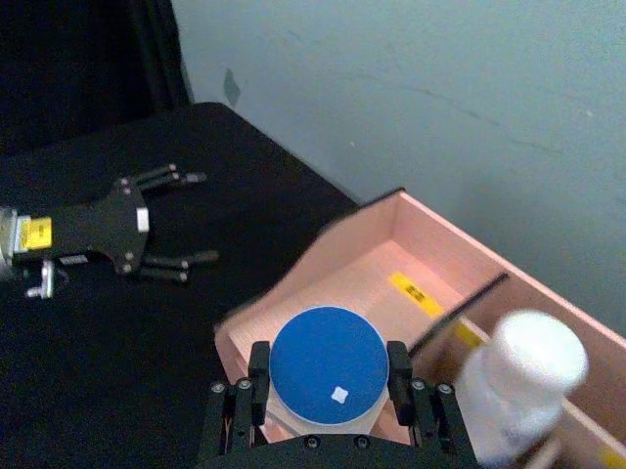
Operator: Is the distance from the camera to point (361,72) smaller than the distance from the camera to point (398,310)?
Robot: Nope
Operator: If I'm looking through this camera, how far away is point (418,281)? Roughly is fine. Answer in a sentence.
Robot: Relative to the camera, point (418,281) sits at a depth of 32 centimetres.
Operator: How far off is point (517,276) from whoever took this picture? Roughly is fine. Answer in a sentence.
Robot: Seen from the camera, point (517,276) lies at a depth of 26 centimetres.
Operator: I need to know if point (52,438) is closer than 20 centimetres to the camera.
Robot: Nope
